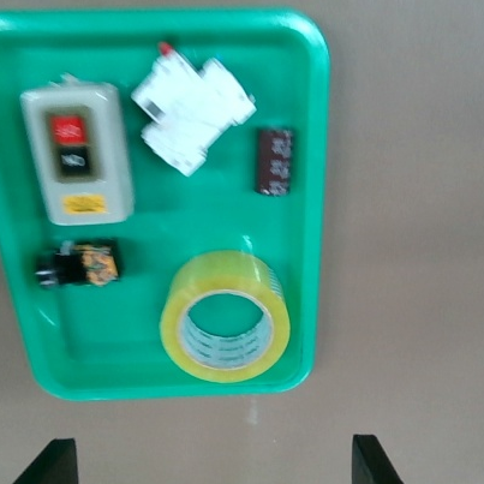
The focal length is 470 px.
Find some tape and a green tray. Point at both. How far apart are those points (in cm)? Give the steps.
Tape: at (211, 357), depth ≈ 42.6 cm
Green tray: at (91, 336), depth ≈ 45.0 cm
Difference across the image ≈ 11.9 cm
Depth difference = 45.0 - 42.6 = 2.4 cm
Distance = √(difference across the image² + depth difference²) = √(11.9² + 2.4²) = 12.1 cm
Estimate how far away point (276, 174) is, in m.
0.36
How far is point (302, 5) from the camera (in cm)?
33.4
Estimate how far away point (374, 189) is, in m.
0.40
